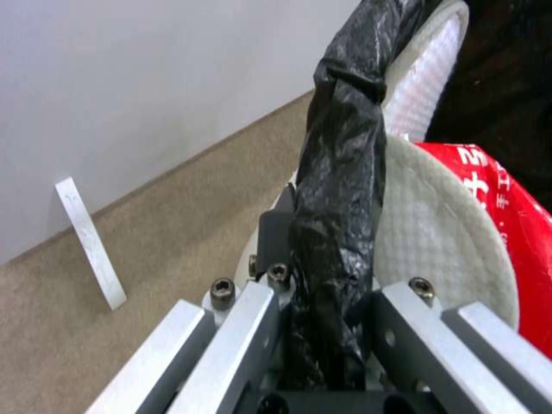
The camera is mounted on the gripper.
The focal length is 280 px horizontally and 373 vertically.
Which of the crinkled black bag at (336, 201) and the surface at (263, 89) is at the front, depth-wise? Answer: the crinkled black bag at (336, 201)
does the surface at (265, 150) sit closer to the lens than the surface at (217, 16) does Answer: no
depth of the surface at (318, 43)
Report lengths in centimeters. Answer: 64.9 cm
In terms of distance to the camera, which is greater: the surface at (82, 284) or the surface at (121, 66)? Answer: the surface at (82, 284)
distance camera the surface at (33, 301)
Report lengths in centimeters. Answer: 45.7 cm
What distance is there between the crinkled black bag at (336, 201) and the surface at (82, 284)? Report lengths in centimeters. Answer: 52.1 cm
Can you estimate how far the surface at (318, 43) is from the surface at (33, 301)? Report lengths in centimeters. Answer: 66.5 cm
